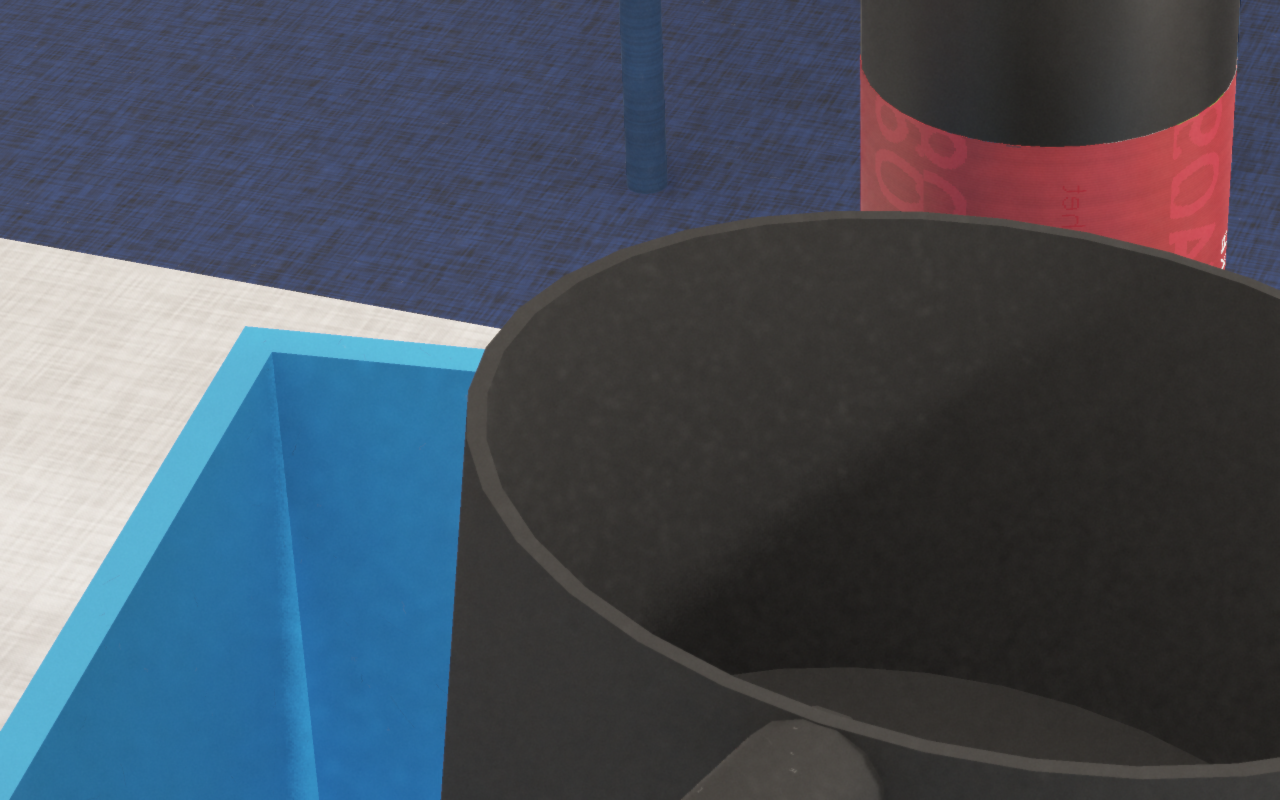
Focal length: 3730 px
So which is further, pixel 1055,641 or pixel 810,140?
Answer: Pixel 810,140
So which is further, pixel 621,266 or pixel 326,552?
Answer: Pixel 326,552
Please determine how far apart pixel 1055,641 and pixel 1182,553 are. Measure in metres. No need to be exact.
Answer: 0.03 m
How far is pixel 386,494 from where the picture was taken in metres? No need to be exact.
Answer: 0.74 m
